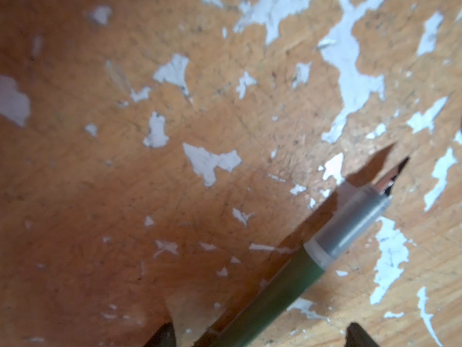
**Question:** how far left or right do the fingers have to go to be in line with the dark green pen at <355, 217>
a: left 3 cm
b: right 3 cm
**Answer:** b

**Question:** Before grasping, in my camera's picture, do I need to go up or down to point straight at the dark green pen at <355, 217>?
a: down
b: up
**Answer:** b

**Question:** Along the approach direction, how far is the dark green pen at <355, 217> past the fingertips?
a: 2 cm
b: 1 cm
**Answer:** b

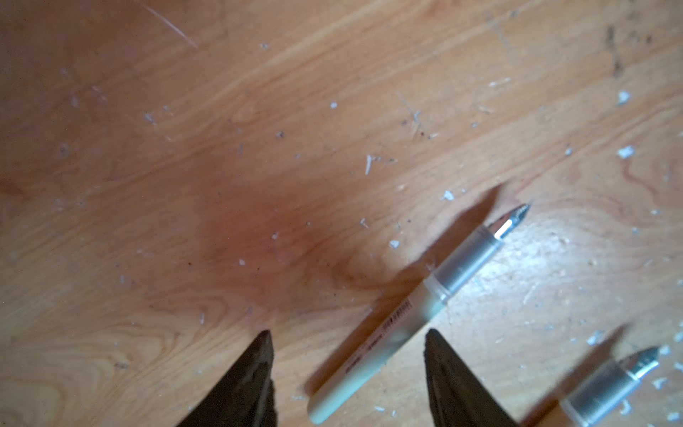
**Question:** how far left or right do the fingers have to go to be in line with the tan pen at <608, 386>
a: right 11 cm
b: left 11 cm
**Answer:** a

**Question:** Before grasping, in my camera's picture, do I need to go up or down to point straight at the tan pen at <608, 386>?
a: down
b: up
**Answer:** a

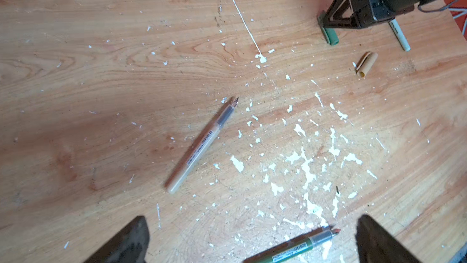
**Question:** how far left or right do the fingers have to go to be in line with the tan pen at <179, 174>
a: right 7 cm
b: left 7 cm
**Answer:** b

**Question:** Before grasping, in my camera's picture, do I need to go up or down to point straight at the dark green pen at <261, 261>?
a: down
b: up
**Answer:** a

